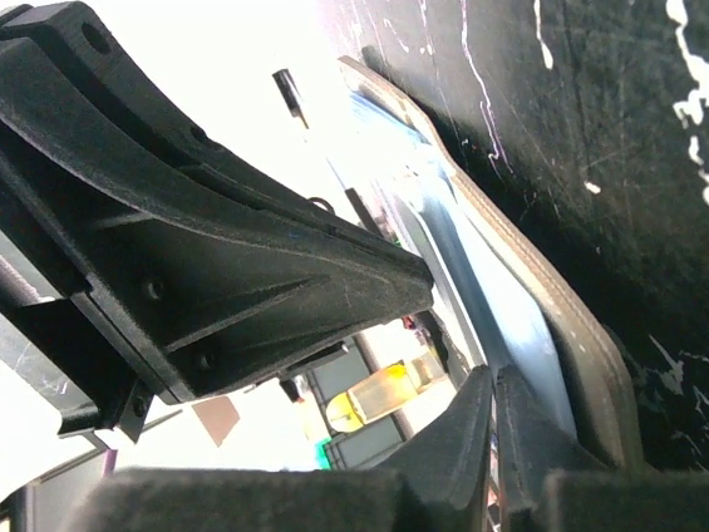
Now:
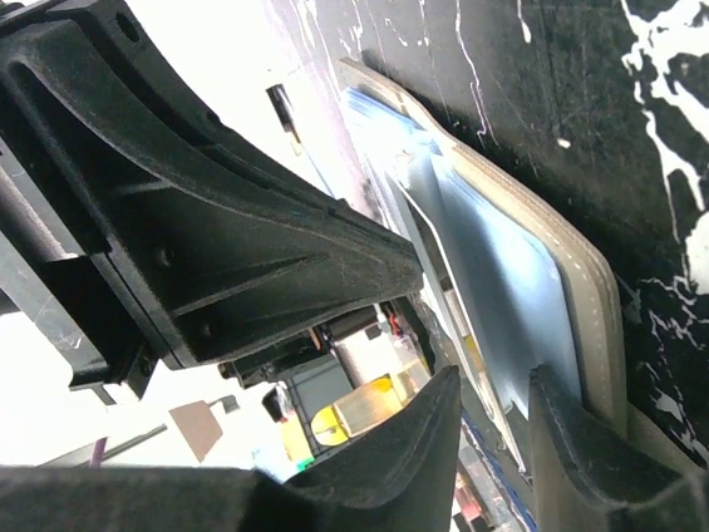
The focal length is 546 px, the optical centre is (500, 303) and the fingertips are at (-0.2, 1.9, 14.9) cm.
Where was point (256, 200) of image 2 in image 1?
[248, 226]
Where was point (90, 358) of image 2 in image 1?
[79, 403]
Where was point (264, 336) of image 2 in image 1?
[265, 365]
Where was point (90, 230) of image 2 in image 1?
[67, 270]
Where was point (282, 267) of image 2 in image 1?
[281, 293]
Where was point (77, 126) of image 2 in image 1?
[41, 160]
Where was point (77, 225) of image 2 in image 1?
[50, 267]
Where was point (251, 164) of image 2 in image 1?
[242, 184]
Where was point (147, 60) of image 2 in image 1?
[120, 75]
